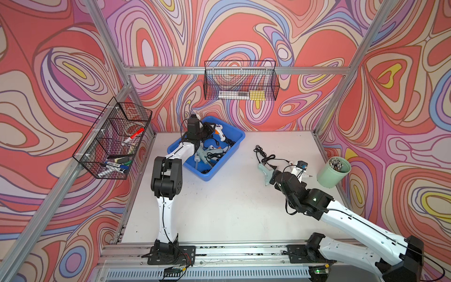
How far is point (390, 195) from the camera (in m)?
0.703
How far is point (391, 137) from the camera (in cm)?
70.2
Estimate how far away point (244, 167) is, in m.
1.037
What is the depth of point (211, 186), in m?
0.986
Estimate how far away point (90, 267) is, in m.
0.698
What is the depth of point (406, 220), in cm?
64.5
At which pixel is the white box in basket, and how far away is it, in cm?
(237, 95), 84.9 cm
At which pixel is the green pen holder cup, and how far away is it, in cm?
(335, 169), 84.7 cm
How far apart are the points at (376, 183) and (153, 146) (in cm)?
124.1
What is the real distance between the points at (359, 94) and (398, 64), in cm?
19.0
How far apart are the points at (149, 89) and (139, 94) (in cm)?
6.9
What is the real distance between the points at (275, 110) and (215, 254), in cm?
89.9
